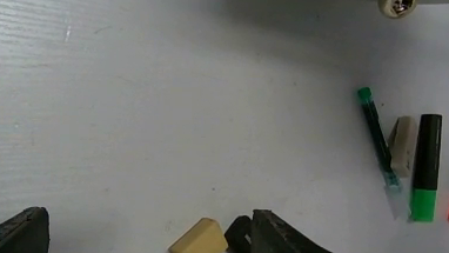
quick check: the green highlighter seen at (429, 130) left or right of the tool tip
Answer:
right
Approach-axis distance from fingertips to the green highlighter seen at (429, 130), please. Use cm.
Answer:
22.4
